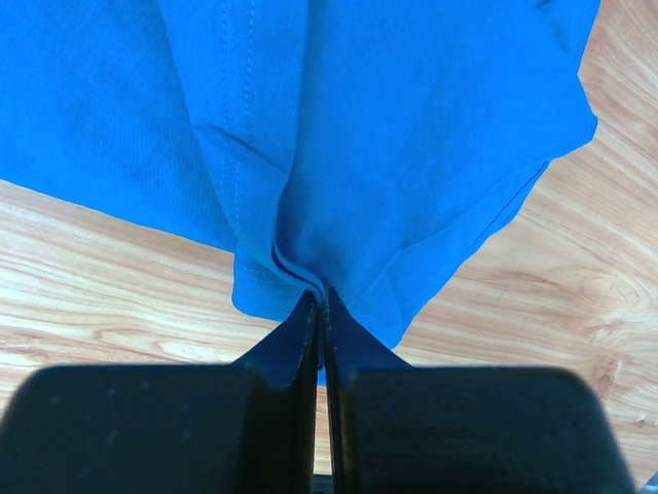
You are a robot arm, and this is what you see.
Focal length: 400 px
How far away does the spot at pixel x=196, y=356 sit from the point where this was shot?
18.9 centimetres
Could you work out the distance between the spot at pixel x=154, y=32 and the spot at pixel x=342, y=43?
5.8 centimetres
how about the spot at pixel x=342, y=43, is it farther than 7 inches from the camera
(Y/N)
N
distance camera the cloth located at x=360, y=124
14.1 centimetres
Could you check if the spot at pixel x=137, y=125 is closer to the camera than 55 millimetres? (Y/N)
N
